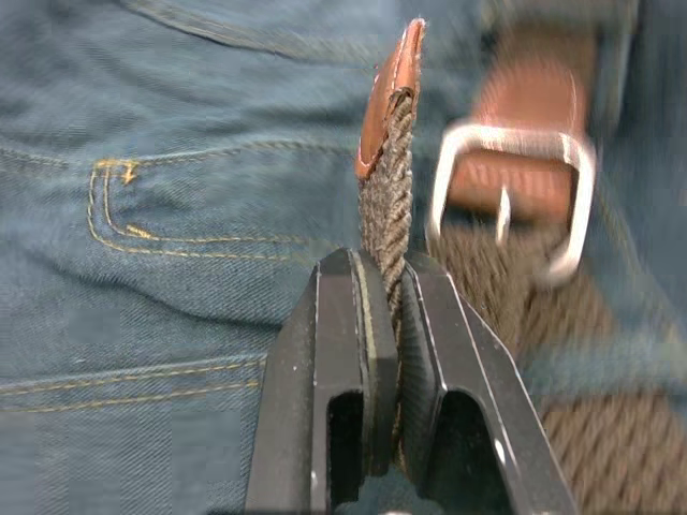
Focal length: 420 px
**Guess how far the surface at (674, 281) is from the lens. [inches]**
4.8 in

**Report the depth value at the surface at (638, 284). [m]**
0.121 m

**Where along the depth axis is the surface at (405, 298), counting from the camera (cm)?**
7.4 cm

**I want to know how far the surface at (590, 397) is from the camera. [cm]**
9.6 cm

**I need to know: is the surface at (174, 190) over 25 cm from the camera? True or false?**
False

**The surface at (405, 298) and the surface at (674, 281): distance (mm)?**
98 mm

